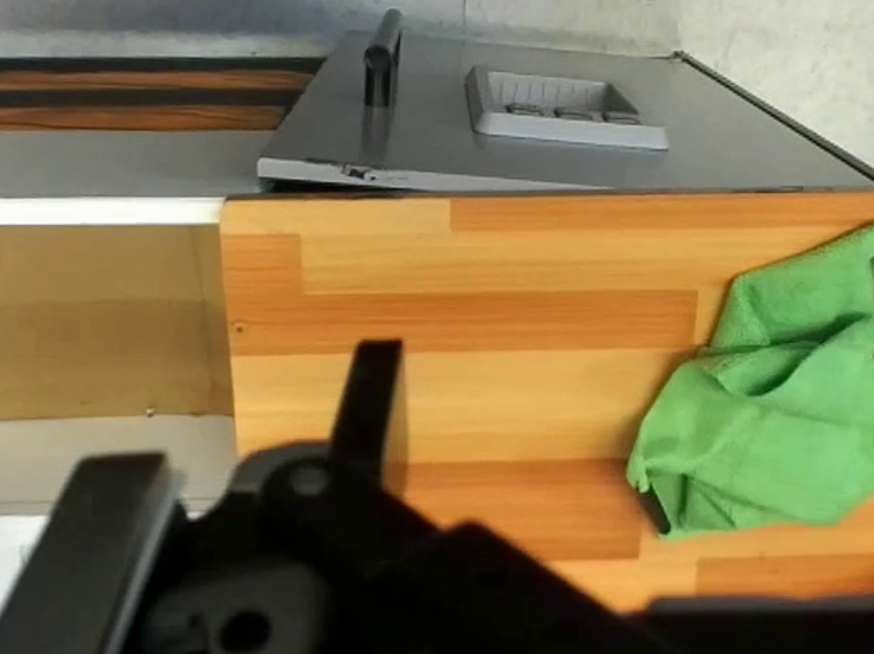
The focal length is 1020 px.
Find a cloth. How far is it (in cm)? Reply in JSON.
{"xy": [785, 414], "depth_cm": 48.9}
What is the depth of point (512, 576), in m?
0.091
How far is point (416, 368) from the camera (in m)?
0.497
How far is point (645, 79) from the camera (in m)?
0.863
